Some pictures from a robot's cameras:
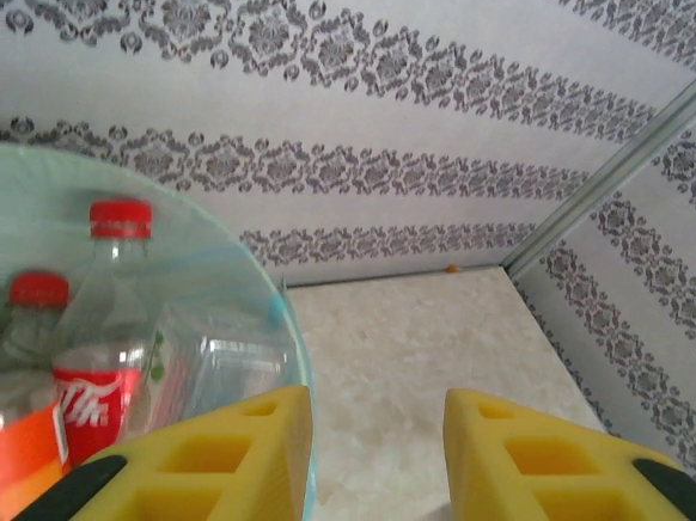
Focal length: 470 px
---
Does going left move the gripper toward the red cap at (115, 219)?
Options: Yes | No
Yes
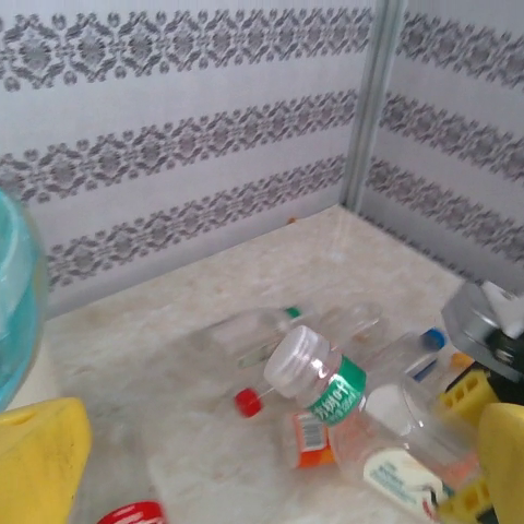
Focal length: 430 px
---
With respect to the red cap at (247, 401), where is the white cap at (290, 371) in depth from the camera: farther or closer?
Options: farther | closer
closer
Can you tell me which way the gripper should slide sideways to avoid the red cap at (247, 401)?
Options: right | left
right
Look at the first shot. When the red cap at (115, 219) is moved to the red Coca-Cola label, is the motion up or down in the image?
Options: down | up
down
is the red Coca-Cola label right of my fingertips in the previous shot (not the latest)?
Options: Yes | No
No
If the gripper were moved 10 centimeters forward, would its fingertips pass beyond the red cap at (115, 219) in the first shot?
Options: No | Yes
No
